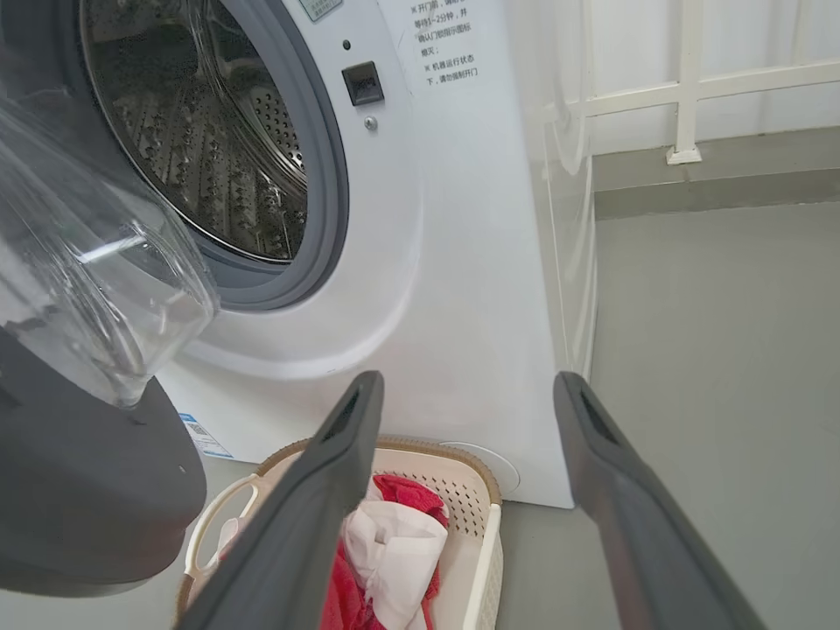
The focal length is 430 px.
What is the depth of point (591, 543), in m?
0.481
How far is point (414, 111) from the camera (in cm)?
25.9
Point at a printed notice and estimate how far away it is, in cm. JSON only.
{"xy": [444, 36], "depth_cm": 22.9}
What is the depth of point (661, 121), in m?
1.031
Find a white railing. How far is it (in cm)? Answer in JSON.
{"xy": [752, 84], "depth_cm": 90.3}
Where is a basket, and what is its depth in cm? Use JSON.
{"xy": [441, 466], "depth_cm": 45.9}
